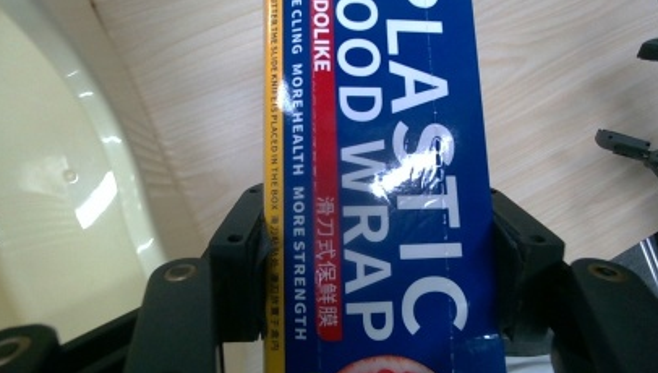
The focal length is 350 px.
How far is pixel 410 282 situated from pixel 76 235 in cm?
29.3

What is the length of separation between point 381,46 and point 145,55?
0.258 m

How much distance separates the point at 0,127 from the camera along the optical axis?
0.873 ft

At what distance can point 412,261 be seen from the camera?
0.083 m

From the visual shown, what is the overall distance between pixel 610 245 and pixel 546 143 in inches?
5.57

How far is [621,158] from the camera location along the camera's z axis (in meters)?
0.383

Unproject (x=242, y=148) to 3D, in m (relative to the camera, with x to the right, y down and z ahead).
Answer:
(-0.074, -0.032, 0.300)

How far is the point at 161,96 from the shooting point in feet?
0.936

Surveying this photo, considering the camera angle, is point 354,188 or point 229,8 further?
point 229,8

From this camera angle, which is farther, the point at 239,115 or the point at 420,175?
the point at 239,115

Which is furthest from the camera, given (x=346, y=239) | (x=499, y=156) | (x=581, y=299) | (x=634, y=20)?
(x=634, y=20)

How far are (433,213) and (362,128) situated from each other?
1.07 inches

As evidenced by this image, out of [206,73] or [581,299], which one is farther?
[206,73]

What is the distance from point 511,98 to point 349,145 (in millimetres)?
332

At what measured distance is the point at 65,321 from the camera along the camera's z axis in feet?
0.903

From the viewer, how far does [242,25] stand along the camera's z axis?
0.297 m

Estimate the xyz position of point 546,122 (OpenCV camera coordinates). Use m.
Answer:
(0.229, -0.067, 0.364)

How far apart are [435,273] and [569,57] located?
399 millimetres

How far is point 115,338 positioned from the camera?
0.217ft

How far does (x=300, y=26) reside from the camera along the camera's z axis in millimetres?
92

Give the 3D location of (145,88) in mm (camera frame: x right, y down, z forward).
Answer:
(-148, -79, 283)

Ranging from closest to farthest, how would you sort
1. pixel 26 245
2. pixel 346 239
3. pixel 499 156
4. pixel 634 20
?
1. pixel 346 239
2. pixel 26 245
3. pixel 499 156
4. pixel 634 20

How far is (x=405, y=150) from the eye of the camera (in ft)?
0.288
